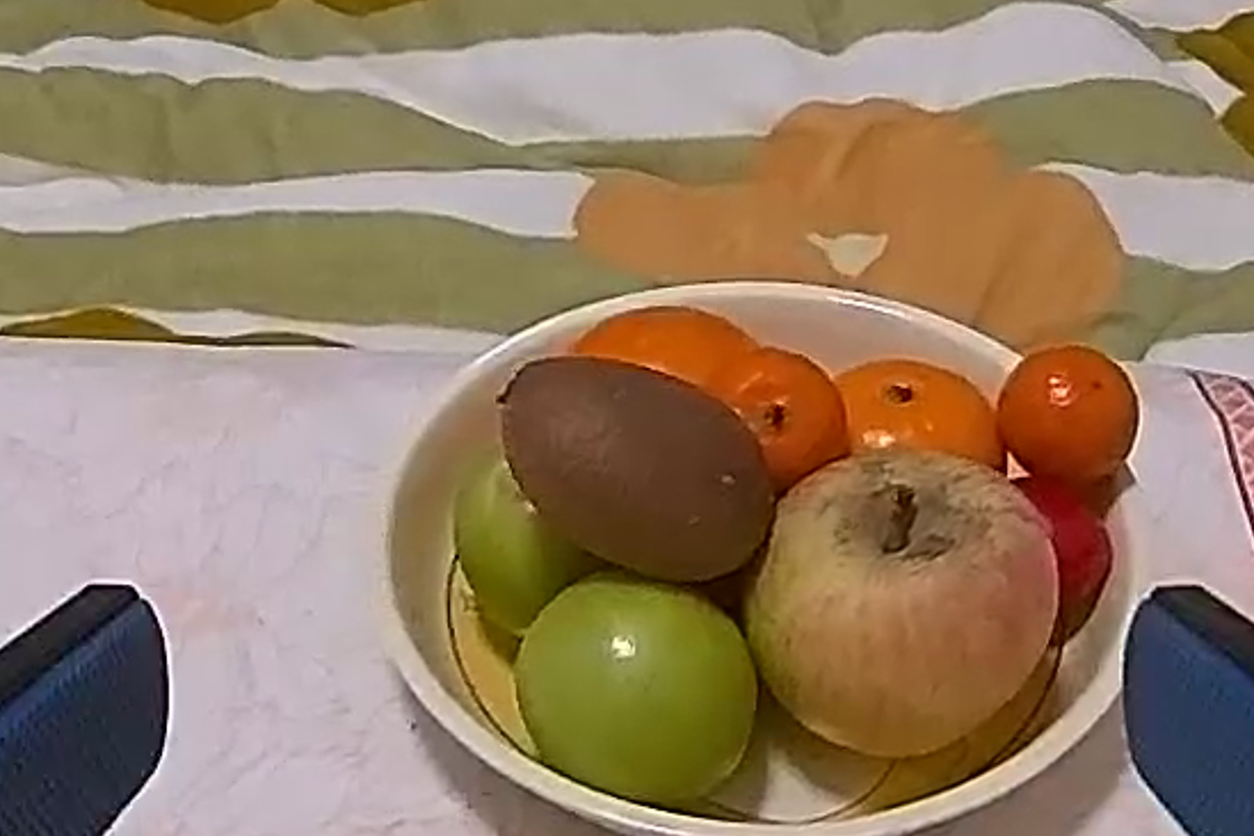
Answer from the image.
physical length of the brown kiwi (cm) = 6.5
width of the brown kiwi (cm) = 4.3
